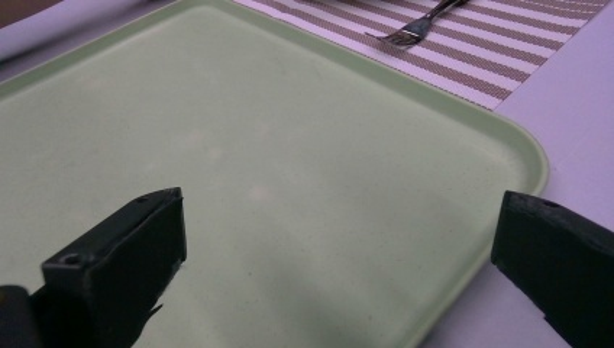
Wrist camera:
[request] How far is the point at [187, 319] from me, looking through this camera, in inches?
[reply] It's roughly 5.5 in from the lens.
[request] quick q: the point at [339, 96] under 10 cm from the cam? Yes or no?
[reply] No.
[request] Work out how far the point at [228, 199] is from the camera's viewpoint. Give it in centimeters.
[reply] Roughly 17.8 cm.
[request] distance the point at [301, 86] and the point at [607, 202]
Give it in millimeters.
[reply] The distance is about 184 mm.
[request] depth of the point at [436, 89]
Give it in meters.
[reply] Around 0.193 m.
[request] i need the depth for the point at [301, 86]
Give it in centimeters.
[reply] I'd estimate 23.1 cm.
